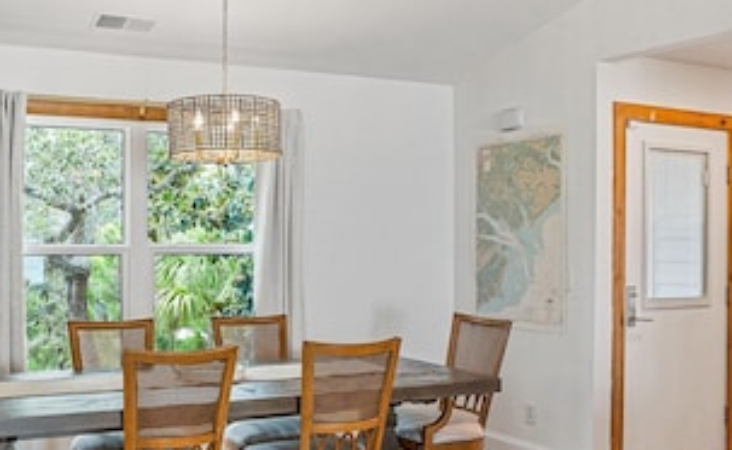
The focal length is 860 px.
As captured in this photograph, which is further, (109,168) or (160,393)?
(109,168)

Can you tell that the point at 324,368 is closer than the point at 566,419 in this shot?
Yes

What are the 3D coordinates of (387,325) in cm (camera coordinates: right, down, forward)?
(13, 66, 559)

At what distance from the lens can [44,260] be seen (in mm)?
4521

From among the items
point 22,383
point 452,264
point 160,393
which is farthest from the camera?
point 452,264

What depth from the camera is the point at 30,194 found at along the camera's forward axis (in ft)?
14.8

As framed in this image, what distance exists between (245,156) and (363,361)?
94 cm

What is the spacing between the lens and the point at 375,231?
5.57 meters

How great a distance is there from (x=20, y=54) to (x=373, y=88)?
86.5 inches

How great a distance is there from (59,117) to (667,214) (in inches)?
136

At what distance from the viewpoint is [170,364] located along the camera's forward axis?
2749 mm

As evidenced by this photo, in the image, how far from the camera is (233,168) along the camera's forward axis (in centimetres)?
516

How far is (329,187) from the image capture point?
5.42 metres

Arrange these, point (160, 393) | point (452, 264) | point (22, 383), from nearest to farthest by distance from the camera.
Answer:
point (160, 393)
point (22, 383)
point (452, 264)

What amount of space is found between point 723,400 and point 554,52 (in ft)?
7.59

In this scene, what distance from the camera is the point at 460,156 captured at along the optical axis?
580cm

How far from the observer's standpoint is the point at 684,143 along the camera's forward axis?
5174 millimetres

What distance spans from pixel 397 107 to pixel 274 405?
291 centimetres

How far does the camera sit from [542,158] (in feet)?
16.9

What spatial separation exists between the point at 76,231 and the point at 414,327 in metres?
2.29

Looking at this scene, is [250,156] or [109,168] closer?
[250,156]

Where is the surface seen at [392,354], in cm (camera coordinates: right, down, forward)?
(9, 49, 323)

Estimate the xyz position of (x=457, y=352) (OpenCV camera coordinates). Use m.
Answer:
(0.45, 0.64, 4.28)
